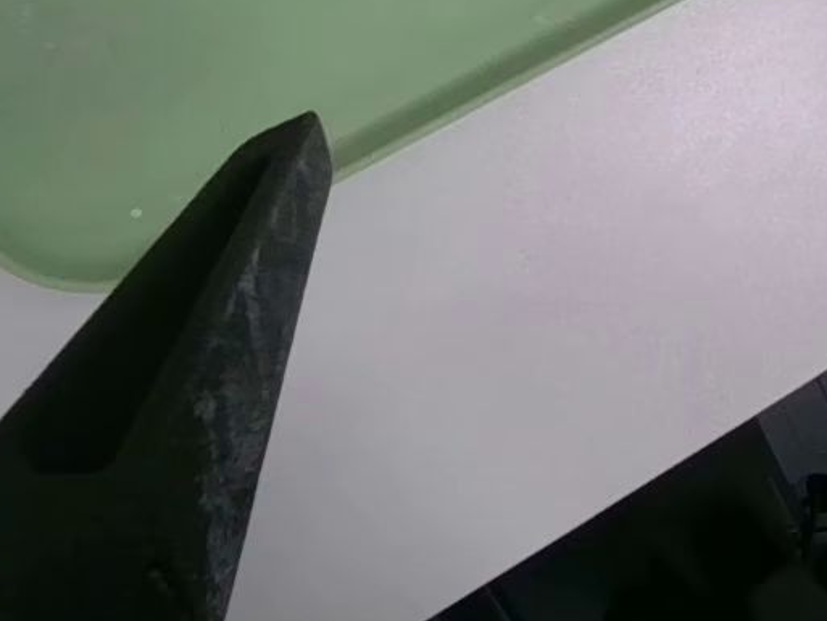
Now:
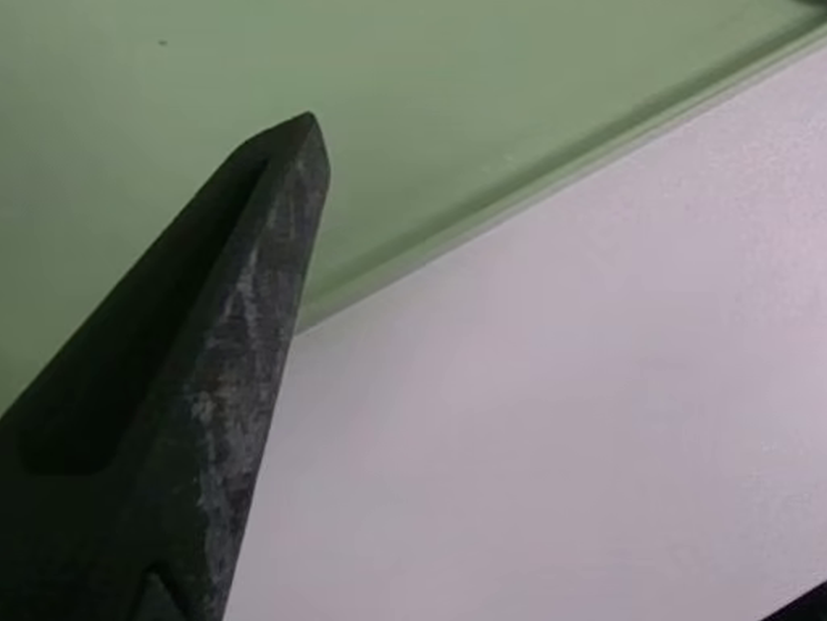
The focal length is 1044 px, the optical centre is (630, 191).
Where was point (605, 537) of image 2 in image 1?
[608, 365]
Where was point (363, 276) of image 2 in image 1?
[398, 133]
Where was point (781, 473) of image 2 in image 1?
[758, 307]
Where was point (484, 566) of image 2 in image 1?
[502, 393]
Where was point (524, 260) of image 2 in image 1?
[547, 118]
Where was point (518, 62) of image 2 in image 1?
out of view
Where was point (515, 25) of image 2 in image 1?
out of view
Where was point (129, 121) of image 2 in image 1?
out of view
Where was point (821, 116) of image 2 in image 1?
out of view
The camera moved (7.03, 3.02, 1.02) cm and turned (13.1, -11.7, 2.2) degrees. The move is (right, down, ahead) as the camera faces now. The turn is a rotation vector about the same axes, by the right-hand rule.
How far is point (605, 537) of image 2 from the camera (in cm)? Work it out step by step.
Match in image 1: (608, 365)
Lens distortion: small
Without the rotation = (608, 365) rotated by (-13.1, 11.7, -2.2) degrees = (843, 628)
Disparity in x = 843 - 605 = 238 px
Pixels from centre = 843 - 630 = 213 px
Depth = (focal length × move right - pixels from centre × move ahead) / disparity = (1044 × 7.03 - 213 × 1.02) / 238 = (7339.32 - 217.26) / 238 = 7122.06 / 238 = 29.9 cm
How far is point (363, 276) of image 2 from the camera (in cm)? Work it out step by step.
Match in image 1: (398, 133)
Lens distortion: small
Without the rotation = (398, 133) rotated by (-13.1, 11.7, -2.2) degrees = (617, 378)
Disparity in x = 617 - 363 = 254 px
Pixels from centre = 617 - 630 = -13 px
Depth = (focal length × move right - pixels from centre × move ahead) / disparity = (1044 × 7.03 - (-13) × 1.02) / 254 = (7339.32 - (-13.26)) / 254 = 7352.58 / 254 = 28.9 cm
